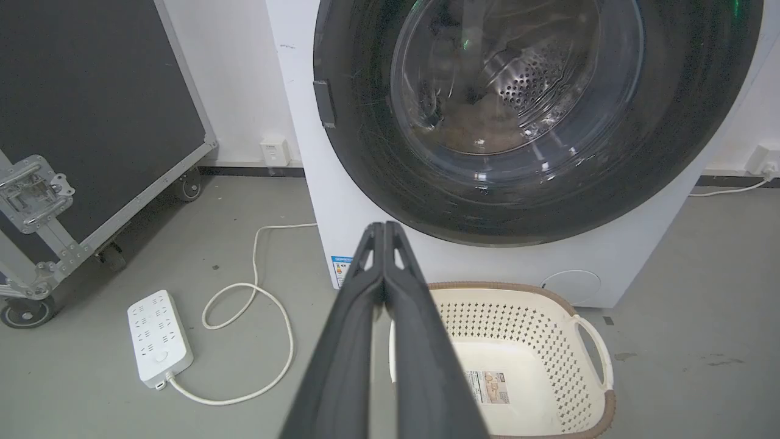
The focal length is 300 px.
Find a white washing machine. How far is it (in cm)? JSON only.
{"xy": [510, 122], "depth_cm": 44.9}
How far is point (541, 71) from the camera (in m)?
0.40
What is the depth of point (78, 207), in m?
0.67
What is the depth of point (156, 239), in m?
0.96
